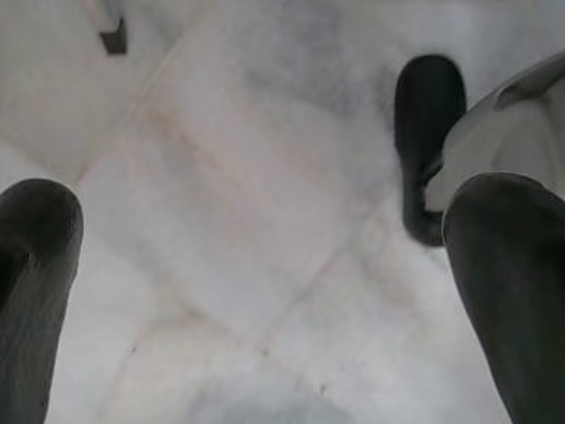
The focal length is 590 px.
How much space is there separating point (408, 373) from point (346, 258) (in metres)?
0.142

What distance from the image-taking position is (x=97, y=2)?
512 mm

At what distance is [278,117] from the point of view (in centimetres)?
59.9

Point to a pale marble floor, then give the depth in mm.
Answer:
(234,315), 644 mm

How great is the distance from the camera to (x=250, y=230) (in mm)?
625

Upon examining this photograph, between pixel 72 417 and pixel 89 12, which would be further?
pixel 72 417

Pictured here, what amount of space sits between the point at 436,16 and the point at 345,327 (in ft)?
1.072

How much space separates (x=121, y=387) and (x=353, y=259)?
0.297m

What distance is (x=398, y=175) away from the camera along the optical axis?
61.3cm

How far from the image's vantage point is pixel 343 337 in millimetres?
648

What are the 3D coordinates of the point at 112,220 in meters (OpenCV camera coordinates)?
(-0.181, 0.009, 0.623)

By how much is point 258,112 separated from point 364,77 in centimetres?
11.0

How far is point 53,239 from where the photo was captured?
0.273 feet

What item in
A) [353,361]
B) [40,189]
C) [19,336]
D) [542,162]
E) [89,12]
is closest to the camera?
[19,336]

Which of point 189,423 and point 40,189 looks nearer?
point 40,189

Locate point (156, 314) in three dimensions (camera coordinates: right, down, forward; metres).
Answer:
(-0.137, 0.112, 0.645)

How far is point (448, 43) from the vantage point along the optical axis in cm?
58.2

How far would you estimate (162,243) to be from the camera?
2.061 feet
